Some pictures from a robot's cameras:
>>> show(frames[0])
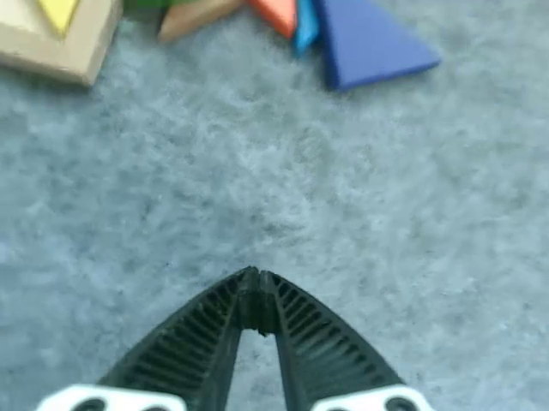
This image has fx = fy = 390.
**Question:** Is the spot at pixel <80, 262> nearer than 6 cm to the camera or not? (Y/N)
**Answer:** N

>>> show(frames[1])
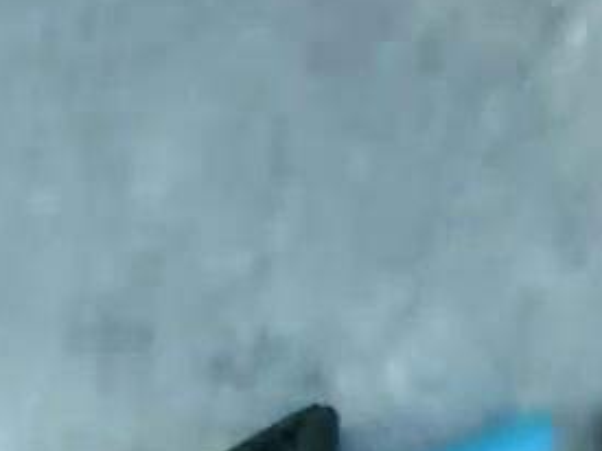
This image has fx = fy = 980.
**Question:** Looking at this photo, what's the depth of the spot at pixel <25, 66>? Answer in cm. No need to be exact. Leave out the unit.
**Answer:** 11

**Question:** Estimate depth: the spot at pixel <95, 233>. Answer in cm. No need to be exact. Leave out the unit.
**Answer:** 12

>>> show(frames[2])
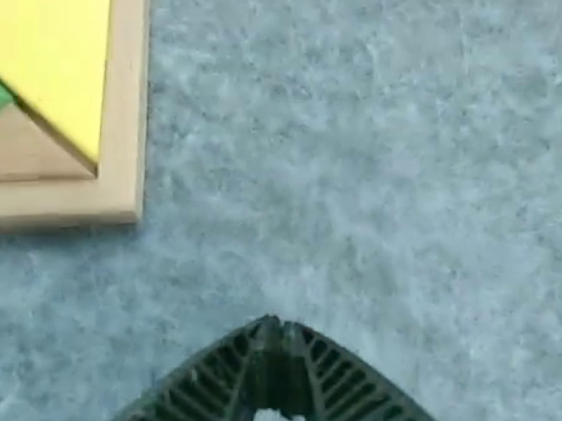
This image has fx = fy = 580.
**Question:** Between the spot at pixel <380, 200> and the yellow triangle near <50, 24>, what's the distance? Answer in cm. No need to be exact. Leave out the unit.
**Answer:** 11

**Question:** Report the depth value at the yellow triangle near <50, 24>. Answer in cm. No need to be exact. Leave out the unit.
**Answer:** 18

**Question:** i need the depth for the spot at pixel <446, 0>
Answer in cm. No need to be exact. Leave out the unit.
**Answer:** 20

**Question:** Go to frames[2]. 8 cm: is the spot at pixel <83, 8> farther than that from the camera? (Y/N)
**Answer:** Y

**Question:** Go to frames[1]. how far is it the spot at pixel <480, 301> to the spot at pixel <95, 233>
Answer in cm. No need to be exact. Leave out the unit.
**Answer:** 5

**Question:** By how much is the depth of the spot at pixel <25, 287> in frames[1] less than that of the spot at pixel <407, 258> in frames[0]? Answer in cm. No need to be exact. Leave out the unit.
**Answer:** 4

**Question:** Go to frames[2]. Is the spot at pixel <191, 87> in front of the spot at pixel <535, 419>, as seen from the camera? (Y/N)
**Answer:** N

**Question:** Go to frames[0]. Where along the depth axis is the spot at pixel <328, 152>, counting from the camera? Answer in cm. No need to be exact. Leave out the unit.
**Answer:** 15

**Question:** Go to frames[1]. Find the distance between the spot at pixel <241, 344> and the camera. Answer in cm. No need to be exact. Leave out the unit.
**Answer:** 12

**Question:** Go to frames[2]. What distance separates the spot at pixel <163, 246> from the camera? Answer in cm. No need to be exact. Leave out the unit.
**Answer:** 16

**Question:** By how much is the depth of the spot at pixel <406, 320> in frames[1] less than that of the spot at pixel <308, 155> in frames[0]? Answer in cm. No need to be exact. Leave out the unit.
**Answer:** 4

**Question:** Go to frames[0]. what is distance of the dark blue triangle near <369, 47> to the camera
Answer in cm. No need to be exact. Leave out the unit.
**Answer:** 15

